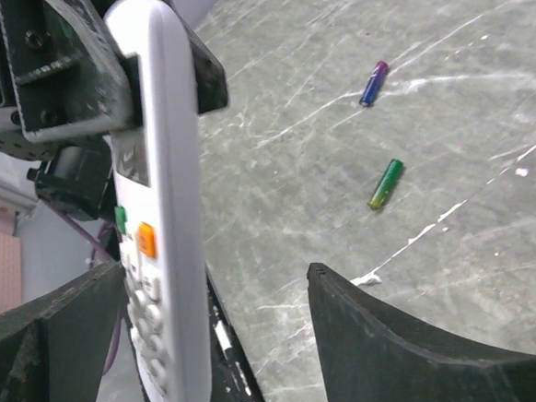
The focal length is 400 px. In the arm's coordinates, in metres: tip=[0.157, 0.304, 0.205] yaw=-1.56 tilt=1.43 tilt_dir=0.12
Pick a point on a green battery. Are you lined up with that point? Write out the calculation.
Green battery: pixel (390, 179)
Going straight down, the gripper lands at: (211, 269)
Offset right in the image ≈ 0.029 m
Offset up in the image ≈ 0.132 m
Image right, in the arm's axes = (cos(yaw), sin(yaw)) = (cos(-1.56), sin(-1.56)) = (0.011, -1.000)
Image up, in the arm's axes = (-sin(yaw), cos(yaw)) = (1.000, 0.011)
Move = offset right × image right + offset up × image up = 0.029 × (0.011, -1.000) + 0.132 × (1.000, 0.011) = (0.132, -0.028) m
Goal = tip + move = (0.157, 0.304) + (0.132, -0.028) = (0.289, 0.276) m
Distance to move = √(0.132² + (-0.028)²) = 0.135 m
Lined up (within 0.02 m)? 0.135 ≥ 0.02, so no
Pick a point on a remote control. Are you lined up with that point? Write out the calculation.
Remote control: pixel (153, 149)
Going straight down, the gripper lands at: (211, 269)
Offset right in the image ≈ 0.022 m, ignoring height (the point only appears left of the landing spot because of the viewpoint)
Offset up in the image ≈ 0.013 m
Image right, in the arm's axes = (cos(yaw), sin(yaw)) = (cos(-1.56), sin(-1.56)) = (0.011, -1.000)
Image up, in the arm's axes = (-sin(yaw), cos(yaw)) = (1.000, 0.011)
Move = offset right × image right + offset up × image up = 0.022 × (0.011, -1.000) + 0.013 × (1.000, 0.011) = (0.013, -0.022) m
Goal = tip + move = (0.157, 0.304) + (0.013, -0.022) = (0.170, 0.282) m
Distance to move = √(0.013² + (-0.022)²) = 0.026 m
Lined up (within 0.02 m)? 0.026 ≥ 0.02, so no
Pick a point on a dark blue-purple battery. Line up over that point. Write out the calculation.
Dark blue-purple battery: pixel (381, 68)
Going straight down, the gripper lands at: (211, 269)
Offset right in the image ≈ 0.047 m
Offset up in the image ≈ 0.247 m
Image right, in the arm's axes = (cos(yaw), sin(yaw)) = (cos(-1.56), sin(-1.56)) = (0.011, -1.000)
Image up, in the arm's axes = (-sin(yaw), cos(yaw)) = (1.000, 0.011)
Move = offset right × image right + offset up × image up = 0.047 × (0.011, -1.000) + 0.247 × (1.000, 0.011) = (0.248, -0.044) m
Goal = tip + move = (0.157, 0.304) + (0.248, -0.044) = (0.405, 0.260) m
Distance to move = √(0.248² + (-0.044)²) = 0.252 m
Already lined up (within 0.02 m)? 0.252 ≥ 0.02, so no
